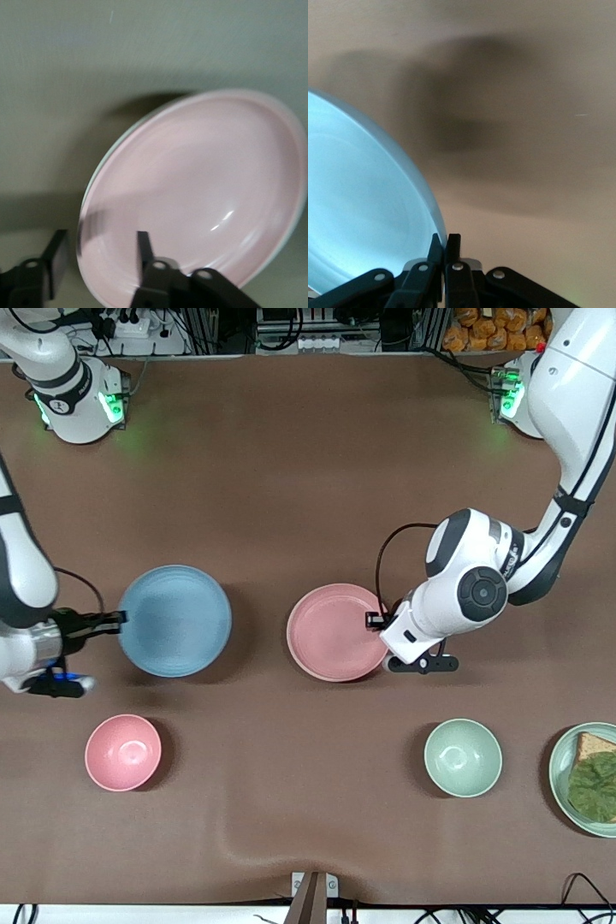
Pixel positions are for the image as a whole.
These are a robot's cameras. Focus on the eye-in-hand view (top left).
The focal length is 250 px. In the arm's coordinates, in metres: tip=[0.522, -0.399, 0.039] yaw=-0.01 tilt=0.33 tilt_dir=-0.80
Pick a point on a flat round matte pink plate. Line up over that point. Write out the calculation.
Flat round matte pink plate: pixel (200, 187)
Spot straight below the gripper: (97, 239)
Gap right in the picture ≈ 0.083 m
Gap up in the picture ≈ 0.027 m
Picture right, in the arm's axes = (cos(yaw), sin(yaw)) = (cos(-0.01), sin(-0.01)) = (1.000, -0.010)
Picture up, in the arm's axes = (-sin(yaw), cos(yaw)) = (0.010, 1.000)
Move = gap right × picture right + gap up × picture up = 0.083 × (1.000, -0.010) + 0.027 × (0.010, 1.000) = (0.083, 0.026) m
Goal = tip + move = (0.522, -0.399) + (0.083, 0.026) = (0.605, -0.373) m
Distance to move = √(0.083² + 0.026²) = 0.087 m
Lined up before moving (within 0.02 m)? 0.087 ≥ 0.02, so no
